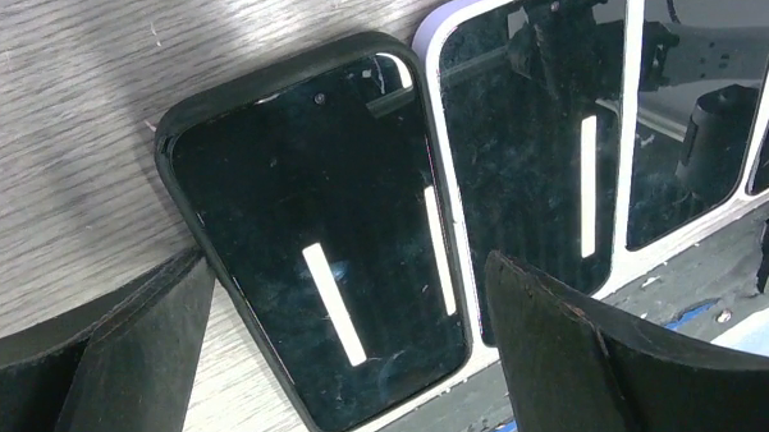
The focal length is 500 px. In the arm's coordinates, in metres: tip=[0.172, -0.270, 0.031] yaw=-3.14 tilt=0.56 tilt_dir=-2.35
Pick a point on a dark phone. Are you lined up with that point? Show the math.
Dark phone: at (307, 258)
Where the gripper would land: (338, 245)
Gap right in the picture ≈ -0.010 m
Gap up in the picture ≈ -0.002 m
Picture right, in the arm's axes = (cos(yaw), sin(yaw)) = (cos(-3.14), sin(-3.14)) = (-1.000, -0.002)
Picture up, in the arm's axes = (-sin(yaw), cos(yaw)) = (0.002, -1.000)
Move = gap right × picture right + gap up × picture up = -0.010 × (-1.000, -0.002) + (-0.002) × (0.002, -1.000) = (0.010, 0.002) m
Goal = tip + move = (0.172, -0.270) + (0.010, 0.002) = (0.182, -0.268) m
Length of the move = √(0.010² + 0.002²) = 0.010 m
Lined up (within 0.02 m)? 0.010 < 0.02, so yes
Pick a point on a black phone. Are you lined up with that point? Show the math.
Black phone: at (323, 285)
Where the gripper would land: (338, 245)
Gap right in the picture ≈ -0.005 m
Gap up in the picture ≈ -0.014 m
Picture right, in the arm's axes = (cos(yaw), sin(yaw)) = (cos(-3.14), sin(-3.14)) = (-1.000, -0.002)
Picture up, in the arm's axes = (-sin(yaw), cos(yaw)) = (0.002, -1.000)
Move = gap right × picture right + gap up × picture up = -0.005 × (-1.000, -0.002) + (-0.014) × (0.002, -1.000) = (0.005, 0.014) m
Goal = tip + move = (0.172, -0.270) + (0.005, 0.014) = (0.177, -0.256) m
Length of the move = √(0.005² + 0.014²) = 0.015 m
Lined up (within 0.02 m)? 0.015 < 0.02, so yes
